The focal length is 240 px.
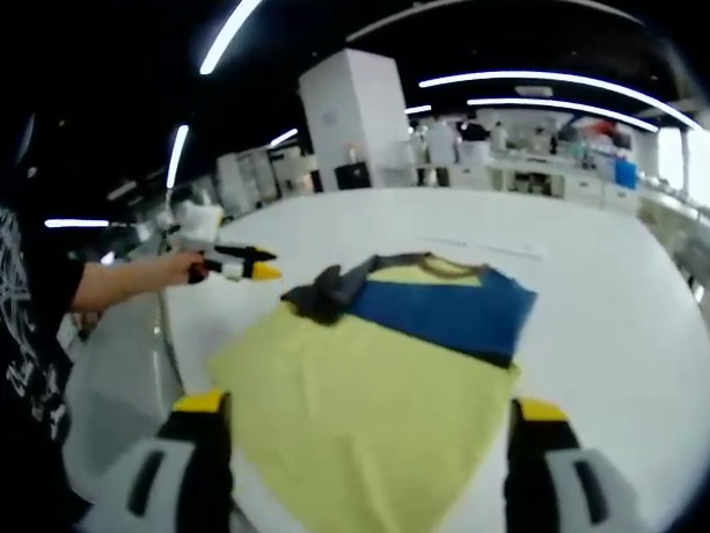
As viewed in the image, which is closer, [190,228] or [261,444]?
[261,444]

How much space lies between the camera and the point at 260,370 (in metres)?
0.28

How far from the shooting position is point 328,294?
0.38 m

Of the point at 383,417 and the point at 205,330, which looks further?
the point at 205,330

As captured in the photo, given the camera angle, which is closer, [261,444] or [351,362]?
[261,444]

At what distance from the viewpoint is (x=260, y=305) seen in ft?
1.41

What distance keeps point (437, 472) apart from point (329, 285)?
31.4 centimetres

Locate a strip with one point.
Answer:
[484,246]

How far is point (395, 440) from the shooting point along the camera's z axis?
169 millimetres

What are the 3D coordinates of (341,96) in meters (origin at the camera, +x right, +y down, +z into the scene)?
(-0.180, -1.982, 2.347)

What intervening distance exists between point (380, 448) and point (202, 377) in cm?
28.9

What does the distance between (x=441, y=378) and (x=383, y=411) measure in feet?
0.21

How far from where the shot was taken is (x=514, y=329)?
228 millimetres

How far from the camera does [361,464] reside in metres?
0.16

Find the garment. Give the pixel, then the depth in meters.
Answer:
(368, 386), 0.228 meters

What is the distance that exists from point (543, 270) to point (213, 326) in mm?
587

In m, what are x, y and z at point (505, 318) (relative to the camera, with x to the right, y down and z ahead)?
(0.179, 0.059, 0.247)

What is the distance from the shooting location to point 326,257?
0.52 meters

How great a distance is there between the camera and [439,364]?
0.743ft
